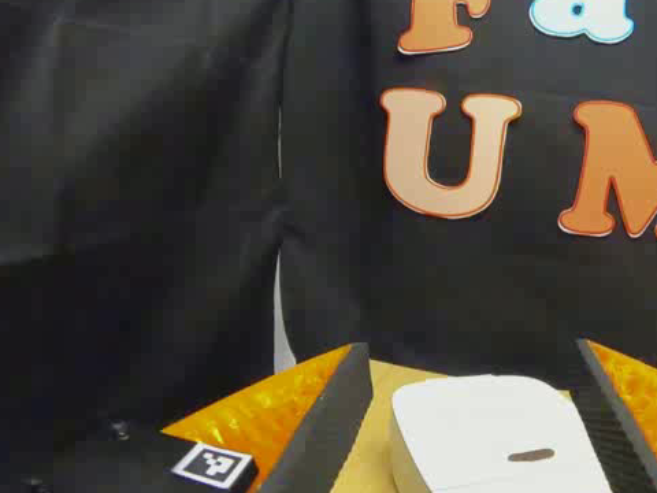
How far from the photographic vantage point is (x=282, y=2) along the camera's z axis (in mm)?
973

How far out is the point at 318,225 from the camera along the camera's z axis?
3.694 ft

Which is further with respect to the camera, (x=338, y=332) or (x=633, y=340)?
(x=338, y=332)

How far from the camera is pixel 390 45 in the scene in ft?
3.030

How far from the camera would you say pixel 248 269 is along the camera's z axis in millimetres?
1091

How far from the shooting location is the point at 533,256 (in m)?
0.850

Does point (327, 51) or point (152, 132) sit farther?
point (327, 51)

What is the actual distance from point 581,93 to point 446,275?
545 millimetres

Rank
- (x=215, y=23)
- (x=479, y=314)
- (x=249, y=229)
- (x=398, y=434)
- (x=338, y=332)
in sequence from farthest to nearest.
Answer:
1. (x=338, y=332)
2. (x=249, y=229)
3. (x=479, y=314)
4. (x=215, y=23)
5. (x=398, y=434)

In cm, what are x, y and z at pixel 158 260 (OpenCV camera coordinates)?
(-35.1, 4.5, 85.0)

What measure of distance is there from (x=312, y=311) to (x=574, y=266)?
2.253 feet

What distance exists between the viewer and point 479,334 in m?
0.956

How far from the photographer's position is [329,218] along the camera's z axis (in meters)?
1.113

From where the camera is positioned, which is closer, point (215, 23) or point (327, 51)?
point (215, 23)

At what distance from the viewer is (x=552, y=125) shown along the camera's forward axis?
30.23 inches

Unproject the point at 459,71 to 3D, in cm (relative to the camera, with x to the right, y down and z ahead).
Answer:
(27.1, -43.1, 84.8)

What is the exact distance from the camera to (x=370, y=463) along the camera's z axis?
0.614 meters

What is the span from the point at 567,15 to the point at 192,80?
81.7 cm

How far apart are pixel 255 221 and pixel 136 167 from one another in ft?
1.265

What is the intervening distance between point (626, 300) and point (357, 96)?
0.825 m

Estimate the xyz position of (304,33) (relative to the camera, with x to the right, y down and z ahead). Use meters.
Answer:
(-0.094, -0.603, 1.006)

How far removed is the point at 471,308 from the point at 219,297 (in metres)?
0.582

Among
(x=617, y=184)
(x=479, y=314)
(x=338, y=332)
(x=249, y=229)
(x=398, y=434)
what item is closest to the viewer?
(x=398, y=434)
